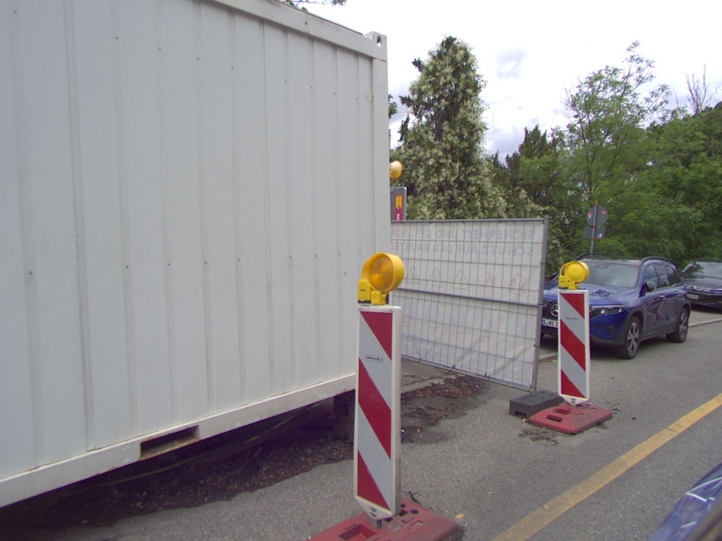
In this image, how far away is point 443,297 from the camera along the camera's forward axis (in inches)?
236

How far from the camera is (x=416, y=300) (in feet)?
20.7

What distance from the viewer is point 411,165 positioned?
1606 centimetres

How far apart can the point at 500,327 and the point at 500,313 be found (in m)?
0.15

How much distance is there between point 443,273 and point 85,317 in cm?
444

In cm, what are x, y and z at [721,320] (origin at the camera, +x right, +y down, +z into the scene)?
(978, 132, 1347)

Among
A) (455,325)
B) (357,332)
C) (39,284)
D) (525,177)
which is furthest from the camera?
(525,177)

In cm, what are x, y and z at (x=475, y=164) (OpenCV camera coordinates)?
(375, -333, 1548)

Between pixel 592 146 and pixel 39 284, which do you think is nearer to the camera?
pixel 39 284

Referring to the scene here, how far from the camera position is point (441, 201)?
14.9 m

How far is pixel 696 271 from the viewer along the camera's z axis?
16.9 m

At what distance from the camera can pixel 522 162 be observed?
22327 millimetres

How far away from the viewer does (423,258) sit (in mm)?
6238

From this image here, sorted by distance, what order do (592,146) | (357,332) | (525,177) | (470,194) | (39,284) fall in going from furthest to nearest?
(525,177) > (592,146) > (470,194) > (357,332) > (39,284)

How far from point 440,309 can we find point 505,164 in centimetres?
1973

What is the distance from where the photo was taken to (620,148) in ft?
60.8

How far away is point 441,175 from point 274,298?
12.4 meters

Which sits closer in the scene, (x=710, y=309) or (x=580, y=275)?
(x=580, y=275)

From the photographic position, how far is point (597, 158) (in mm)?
18877

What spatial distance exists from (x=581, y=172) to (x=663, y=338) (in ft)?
35.2

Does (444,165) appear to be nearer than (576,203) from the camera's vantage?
Yes

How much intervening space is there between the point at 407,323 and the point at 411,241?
1072mm

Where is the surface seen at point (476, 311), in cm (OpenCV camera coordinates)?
(137, 47, 568)
